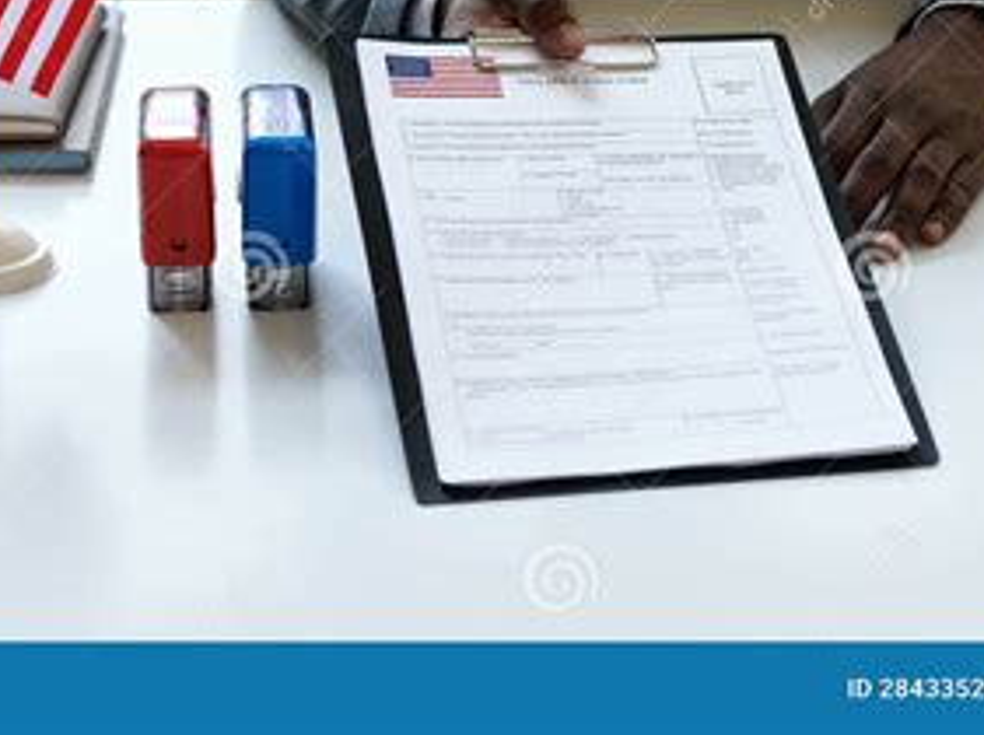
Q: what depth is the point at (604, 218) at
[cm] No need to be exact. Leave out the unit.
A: 179
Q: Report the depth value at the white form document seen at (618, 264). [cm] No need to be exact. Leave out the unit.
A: 177
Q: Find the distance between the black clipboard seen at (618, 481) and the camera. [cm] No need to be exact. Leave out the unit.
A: 167
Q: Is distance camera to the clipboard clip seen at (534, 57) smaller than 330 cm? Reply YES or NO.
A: YES.
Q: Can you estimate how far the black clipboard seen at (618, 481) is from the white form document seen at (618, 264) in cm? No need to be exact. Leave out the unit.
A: 14
